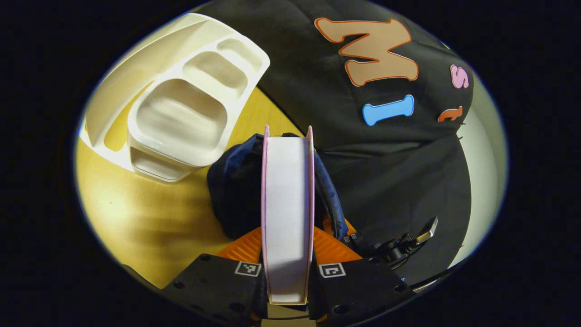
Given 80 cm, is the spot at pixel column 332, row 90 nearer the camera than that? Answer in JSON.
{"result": true}
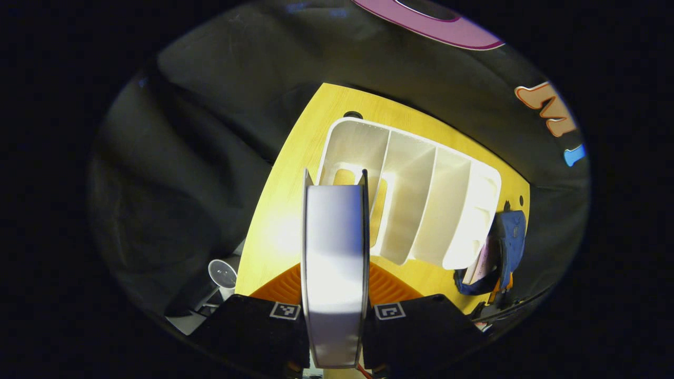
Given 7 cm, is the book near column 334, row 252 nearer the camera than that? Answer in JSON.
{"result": false}
